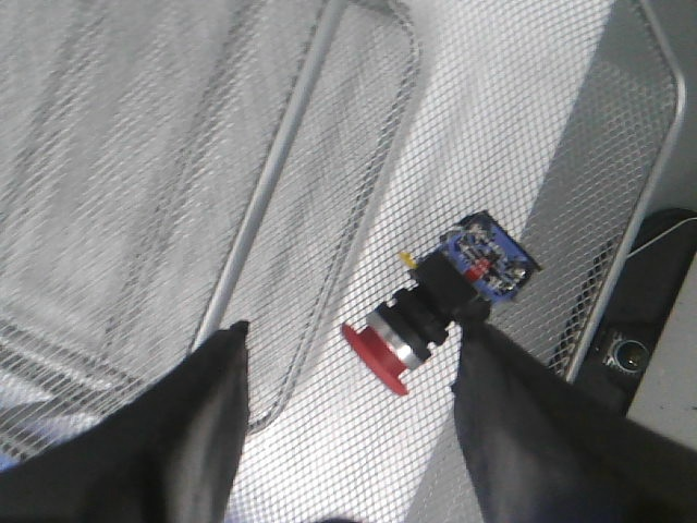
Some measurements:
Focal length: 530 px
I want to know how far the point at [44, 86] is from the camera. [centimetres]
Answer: 34.7 centimetres.
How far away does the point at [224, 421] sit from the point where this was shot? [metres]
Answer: 0.096 metres.
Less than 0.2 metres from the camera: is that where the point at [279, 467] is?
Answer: No.
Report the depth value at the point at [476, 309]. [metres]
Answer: 0.203 metres.
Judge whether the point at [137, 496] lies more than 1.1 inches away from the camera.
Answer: Yes.
